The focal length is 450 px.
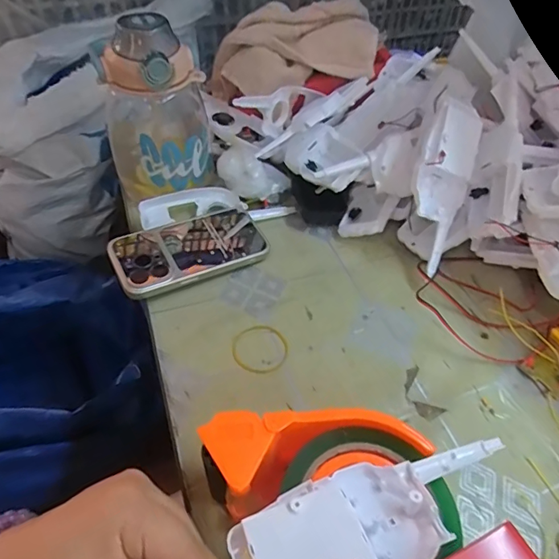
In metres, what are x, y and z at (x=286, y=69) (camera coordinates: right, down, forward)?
(0.008, -0.245, 0.529)

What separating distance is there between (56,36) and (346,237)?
57.0 cm

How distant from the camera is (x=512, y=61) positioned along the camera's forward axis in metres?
0.464

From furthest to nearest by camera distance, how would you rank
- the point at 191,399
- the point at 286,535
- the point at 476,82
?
the point at 476,82 → the point at 191,399 → the point at 286,535

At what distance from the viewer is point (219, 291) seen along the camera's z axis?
43.9cm

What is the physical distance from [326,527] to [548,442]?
0.716ft

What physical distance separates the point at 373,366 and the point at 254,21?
395 mm

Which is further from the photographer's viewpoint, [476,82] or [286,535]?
[476,82]

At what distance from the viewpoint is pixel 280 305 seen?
16.89 inches

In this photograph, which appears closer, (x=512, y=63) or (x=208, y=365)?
(x=208, y=365)

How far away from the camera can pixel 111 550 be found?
0.191 metres

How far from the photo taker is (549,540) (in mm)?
302

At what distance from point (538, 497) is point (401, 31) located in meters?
1.251

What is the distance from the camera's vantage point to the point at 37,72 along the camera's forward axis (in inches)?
28.32

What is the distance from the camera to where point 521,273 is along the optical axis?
460mm

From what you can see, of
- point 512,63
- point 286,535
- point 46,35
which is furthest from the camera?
point 46,35

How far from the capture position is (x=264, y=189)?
1.655ft

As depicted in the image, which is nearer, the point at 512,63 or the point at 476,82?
the point at 512,63

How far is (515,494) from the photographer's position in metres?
0.323

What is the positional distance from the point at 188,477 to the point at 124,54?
1.209 ft

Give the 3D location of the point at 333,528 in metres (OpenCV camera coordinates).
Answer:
(0.027, 0.125, 0.229)

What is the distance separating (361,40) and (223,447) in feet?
1.597

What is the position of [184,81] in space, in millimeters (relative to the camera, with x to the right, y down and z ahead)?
(-95, -197, 453)
